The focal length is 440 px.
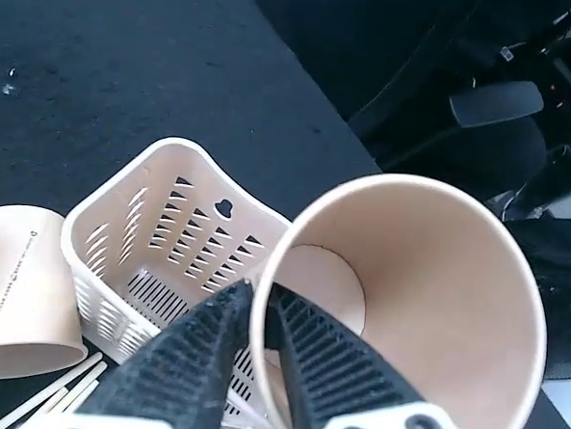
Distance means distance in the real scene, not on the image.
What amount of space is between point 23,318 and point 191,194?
0.105m

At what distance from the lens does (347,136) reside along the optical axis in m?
0.432

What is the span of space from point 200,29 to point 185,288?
0.794 feet

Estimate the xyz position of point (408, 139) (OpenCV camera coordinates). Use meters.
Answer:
(0.186, -0.113, 0.661)

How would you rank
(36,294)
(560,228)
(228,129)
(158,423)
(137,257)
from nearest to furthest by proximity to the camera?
(158,423), (36,294), (137,257), (228,129), (560,228)

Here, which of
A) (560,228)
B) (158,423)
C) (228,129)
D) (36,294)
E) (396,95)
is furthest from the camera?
(560,228)

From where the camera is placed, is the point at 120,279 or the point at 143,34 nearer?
the point at 120,279

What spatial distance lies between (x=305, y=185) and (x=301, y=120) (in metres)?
0.067

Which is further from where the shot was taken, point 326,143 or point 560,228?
point 560,228

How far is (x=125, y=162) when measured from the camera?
338mm

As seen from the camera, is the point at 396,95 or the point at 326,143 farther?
the point at 396,95

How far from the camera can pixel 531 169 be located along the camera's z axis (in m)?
0.695

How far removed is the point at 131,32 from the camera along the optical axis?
379 mm

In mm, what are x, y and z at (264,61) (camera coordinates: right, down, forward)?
(-20, -148, 423)

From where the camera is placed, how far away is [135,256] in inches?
11.77

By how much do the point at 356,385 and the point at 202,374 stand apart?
0.104 feet

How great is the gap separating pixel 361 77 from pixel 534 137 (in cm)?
29.1

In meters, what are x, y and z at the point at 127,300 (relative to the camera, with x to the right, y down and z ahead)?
(-0.111, 0.060, 0.308)

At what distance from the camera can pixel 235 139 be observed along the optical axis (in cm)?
38.1

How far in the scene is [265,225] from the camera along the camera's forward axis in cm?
23.2

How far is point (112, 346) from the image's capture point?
27.4 cm

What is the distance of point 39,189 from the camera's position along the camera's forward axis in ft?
1.017

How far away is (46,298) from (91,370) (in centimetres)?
7.8
